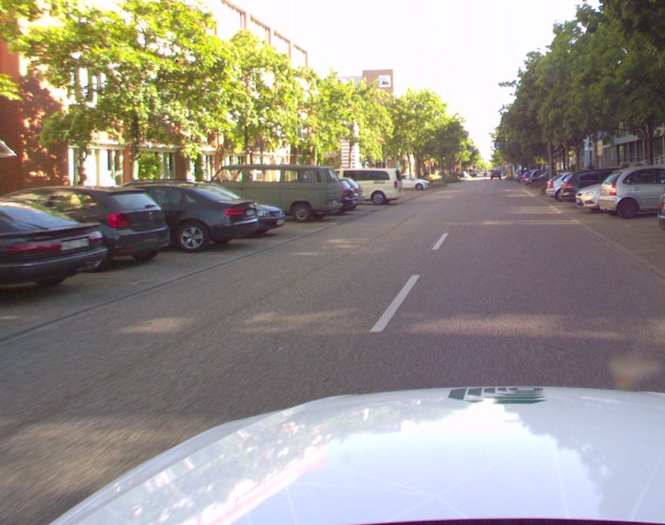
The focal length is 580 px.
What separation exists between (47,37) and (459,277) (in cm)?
1819

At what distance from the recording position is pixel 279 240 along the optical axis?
15175 millimetres

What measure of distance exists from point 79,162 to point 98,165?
314 cm

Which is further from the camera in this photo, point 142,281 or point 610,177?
point 610,177

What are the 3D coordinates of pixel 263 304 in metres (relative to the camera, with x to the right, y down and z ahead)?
(-0.73, 0.46, 7.58)

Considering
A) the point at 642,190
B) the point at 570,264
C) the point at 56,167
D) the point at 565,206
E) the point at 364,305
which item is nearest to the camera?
the point at 364,305

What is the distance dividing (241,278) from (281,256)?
96.7 inches

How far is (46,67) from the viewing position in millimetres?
23584

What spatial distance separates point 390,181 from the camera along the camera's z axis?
2945cm

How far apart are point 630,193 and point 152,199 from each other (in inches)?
480

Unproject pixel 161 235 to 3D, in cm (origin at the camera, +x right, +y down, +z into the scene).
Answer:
(-295, -57, 1194)

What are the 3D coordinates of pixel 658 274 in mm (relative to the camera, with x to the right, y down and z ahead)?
(4634, 263, 7537)

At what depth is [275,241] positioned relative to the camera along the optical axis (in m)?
15.1

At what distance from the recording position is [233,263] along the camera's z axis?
38.9ft

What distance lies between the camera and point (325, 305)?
7.26 meters

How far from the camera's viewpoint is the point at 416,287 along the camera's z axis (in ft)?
25.5

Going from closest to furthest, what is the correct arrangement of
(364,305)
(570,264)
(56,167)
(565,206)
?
1. (364,305)
2. (570,264)
3. (565,206)
4. (56,167)

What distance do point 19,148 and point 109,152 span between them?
5.69 metres

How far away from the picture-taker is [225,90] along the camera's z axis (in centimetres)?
2336

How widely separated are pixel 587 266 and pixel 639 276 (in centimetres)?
101

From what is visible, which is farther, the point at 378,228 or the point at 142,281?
the point at 378,228

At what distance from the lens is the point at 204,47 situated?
21.0 metres
